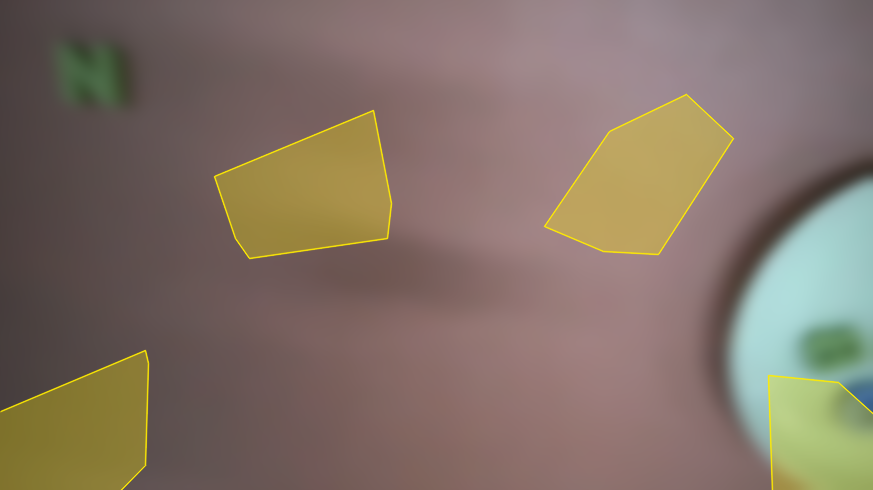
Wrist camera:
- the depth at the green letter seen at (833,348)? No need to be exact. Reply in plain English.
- The green letter seen at (833,348) sits about 14 in away.
